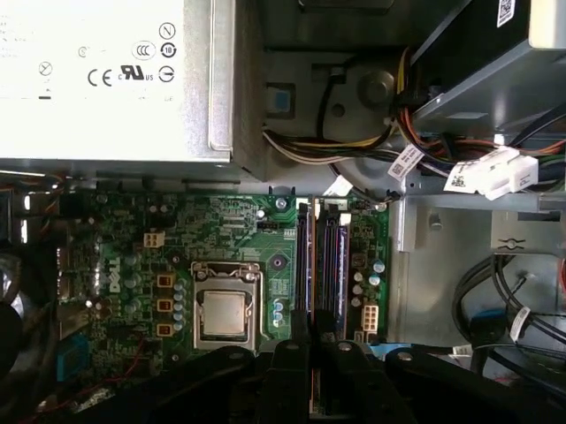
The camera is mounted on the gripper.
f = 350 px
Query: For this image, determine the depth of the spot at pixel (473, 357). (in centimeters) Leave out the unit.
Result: 23.9
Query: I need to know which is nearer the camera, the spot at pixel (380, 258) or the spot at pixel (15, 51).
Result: spot at pixel (15, 51)
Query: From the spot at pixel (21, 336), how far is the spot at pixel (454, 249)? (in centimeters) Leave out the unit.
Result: 29.0
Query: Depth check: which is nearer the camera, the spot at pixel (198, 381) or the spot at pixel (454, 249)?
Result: spot at pixel (198, 381)
